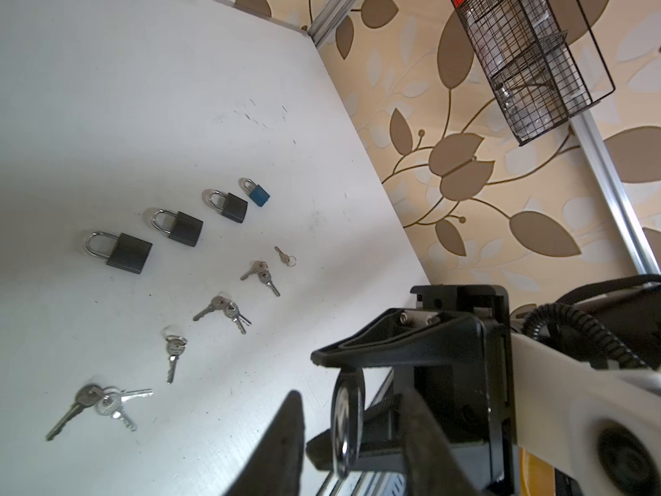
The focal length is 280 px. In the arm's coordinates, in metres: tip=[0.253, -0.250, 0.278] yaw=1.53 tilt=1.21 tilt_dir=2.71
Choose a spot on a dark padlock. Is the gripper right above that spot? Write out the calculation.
Dark padlock: at (235, 205)
Going straight down, the gripper lands at: (144, 430)
Error right in the image ~ 0.017 m
Error up in the image ~ 0.245 m
Image right, in the arm's axes = (cos(yaw), sin(yaw)) = (cos(1.53), sin(1.53)) = (0.041, 0.999)
Image up, in the arm's axes = (-sin(yaw), cos(yaw)) = (-0.999, 0.041)
Move = error right * image right + error up * image up = 0.017 * (0.041, 0.999) + 0.245 * (-0.999, 0.041) = (-0.244, 0.027) m
Target = tip + move = (0.253, -0.250) + (-0.244, 0.027) = (0.009, -0.223) m
Length of the move = sqrt((-0.244)**2 + 0.027**2) = 0.245 m
Lined up (within 0.02 m)? 0.245 >= 0.02, so no
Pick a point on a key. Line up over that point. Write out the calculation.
Key: at (89, 395)
Going straight down, the gripper lands at: (144, 430)
Error right in the image ~ -0.049 m
Error up in the image ~ 0.023 m
Image right, in the arm's axes = (cos(yaw), sin(yaw)) = (cos(1.53), sin(1.53)) = (0.041, 0.999)
Image up, in the arm's axes = (-sin(yaw), cos(yaw)) = (-0.999, 0.041)
Move = error right * image right + error up * image up = -0.049 * (0.041, 0.999) + 0.023 * (-0.999, 0.041) = (-0.025, -0.048) m
Target = tip + move = (0.253, -0.250) + (-0.025, -0.048) = (0.228, -0.298) m
Length of the move = sqrt((-0.025)**2 + (-0.048)**2) = 0.054 m
Lined up to begin with (within 0.02 m)? 0.054 >= 0.02, so no
